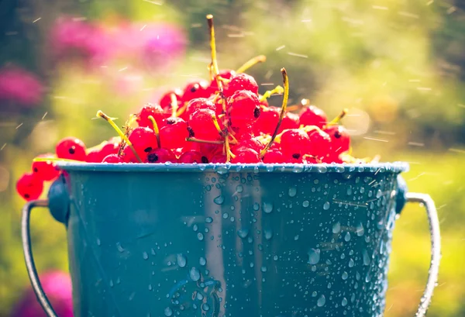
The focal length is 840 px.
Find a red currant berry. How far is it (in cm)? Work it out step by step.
Pixel: (243, 108)
Edges: (239, 128), (246, 90)
Apparent size = sqrt((246 - 239)^2 + (128 - 90)^2) = 39 px
True size: about 1.1 cm
Distance from the camera = focal length * true size / apparent size = 840 * 1.1 / 39 = 23.7 cm
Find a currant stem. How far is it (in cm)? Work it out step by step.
Pixel: (280, 113)
Edges: (262, 158), (285, 69)
Apparent size = sqrt((285 - 262)^2 + (158 - 69)^2) = 92 px
True size: about 2.6 cm
Distance from the camera = focal length * true size / apparent size = 840 * 2.6 / 92 = 23.7 cm
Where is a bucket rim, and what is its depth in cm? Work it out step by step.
Pixel: (233, 167)
Edges: (56, 164), (407, 167)
Apparent size = sqrt((407 - 56)^2 + (167 - 164)^2) = 351 px
True size: about 9.4 cm
Distance from the camera = focal length * true size / apparent size = 840 * 9.4 / 351 = 22.5 cm
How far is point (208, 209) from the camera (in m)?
0.22
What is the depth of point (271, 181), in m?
0.22
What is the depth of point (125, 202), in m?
0.23
